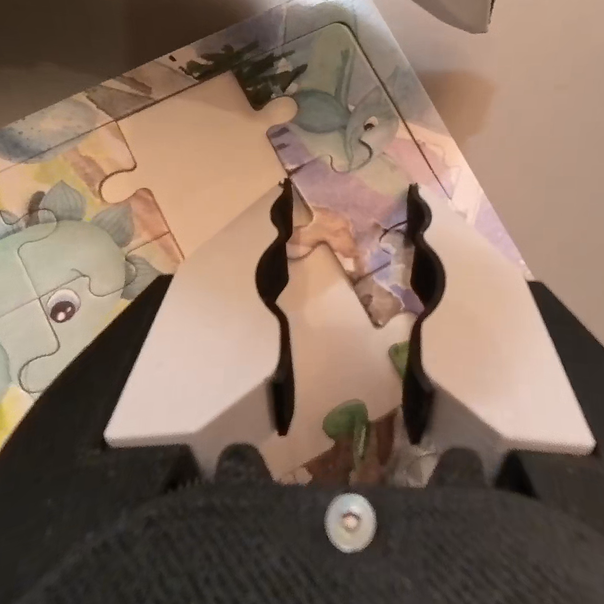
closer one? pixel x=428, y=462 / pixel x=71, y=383 It's pixel x=71, y=383.
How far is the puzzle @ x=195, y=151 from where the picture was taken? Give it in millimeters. I'd estimate 155 mm.
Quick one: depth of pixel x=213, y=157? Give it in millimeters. That's 154 mm.
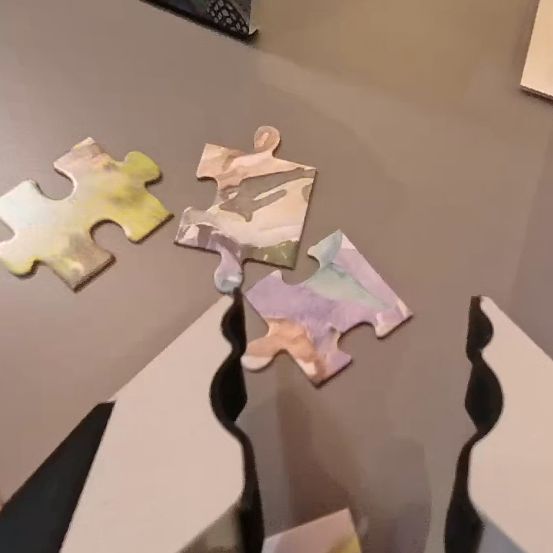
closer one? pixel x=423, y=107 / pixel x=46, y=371 It's pixel x=46, y=371.
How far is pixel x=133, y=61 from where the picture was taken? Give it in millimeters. I'd estimate 227 mm.
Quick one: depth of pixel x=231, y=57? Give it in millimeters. That's 229 mm.
